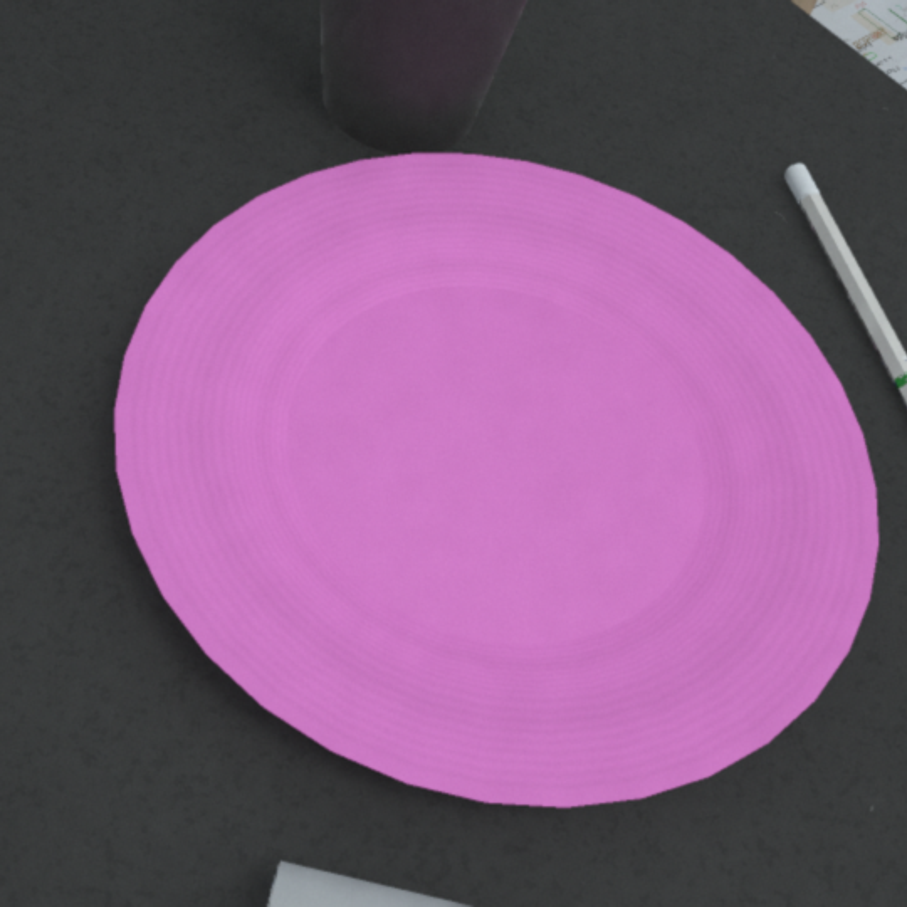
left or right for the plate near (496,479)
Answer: right
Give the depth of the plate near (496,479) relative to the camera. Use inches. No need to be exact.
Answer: 13 inches
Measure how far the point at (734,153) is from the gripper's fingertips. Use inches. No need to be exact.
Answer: 14 inches
